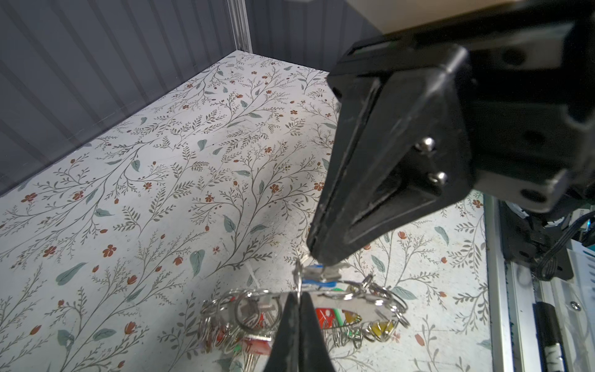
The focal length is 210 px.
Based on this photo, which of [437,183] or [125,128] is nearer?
[437,183]

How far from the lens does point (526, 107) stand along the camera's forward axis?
6.7 centimetres

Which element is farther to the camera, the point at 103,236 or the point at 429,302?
the point at 103,236

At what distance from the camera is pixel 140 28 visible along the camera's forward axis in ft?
1.516

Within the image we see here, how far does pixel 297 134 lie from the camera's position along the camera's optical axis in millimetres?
435

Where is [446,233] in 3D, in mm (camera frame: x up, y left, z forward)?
(-65, -216, 303)

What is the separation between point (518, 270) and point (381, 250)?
175 mm

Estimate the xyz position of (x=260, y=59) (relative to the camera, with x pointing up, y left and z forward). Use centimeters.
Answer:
(36.7, 11.6, 64.4)

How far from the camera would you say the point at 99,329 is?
23.4 cm

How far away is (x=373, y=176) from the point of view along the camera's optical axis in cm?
8.2

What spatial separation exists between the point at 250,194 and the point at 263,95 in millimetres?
284

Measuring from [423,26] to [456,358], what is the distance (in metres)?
0.291

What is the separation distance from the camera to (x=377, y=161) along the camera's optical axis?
0.259 feet

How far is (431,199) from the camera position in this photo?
0.101m

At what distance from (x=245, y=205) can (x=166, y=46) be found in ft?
1.542

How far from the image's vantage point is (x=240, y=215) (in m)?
0.322

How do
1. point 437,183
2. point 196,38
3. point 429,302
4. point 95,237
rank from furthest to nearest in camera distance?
point 196,38
point 95,237
point 429,302
point 437,183

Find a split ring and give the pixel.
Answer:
(297, 277)
